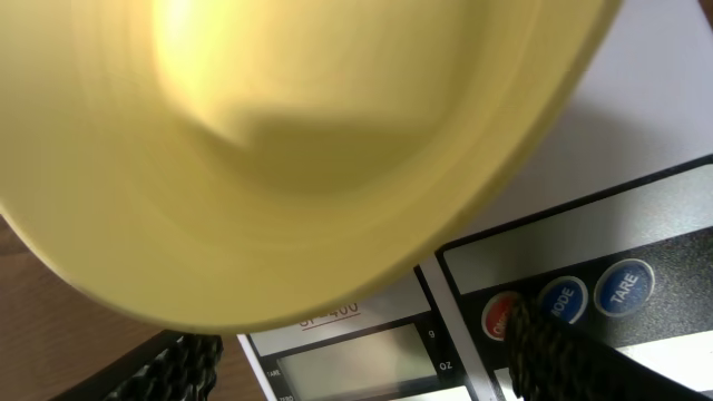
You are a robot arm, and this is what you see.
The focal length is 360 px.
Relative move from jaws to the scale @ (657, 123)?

About 0.07 metres right, 0.05 metres up and 0.01 metres forward.

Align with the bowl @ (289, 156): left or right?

It's left for the bowl @ (289, 156).

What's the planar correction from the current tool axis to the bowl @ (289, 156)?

Aligning the claw with the bowl @ (289, 156) in the end effector's frame takes 0.02 metres left and 0.04 metres up.

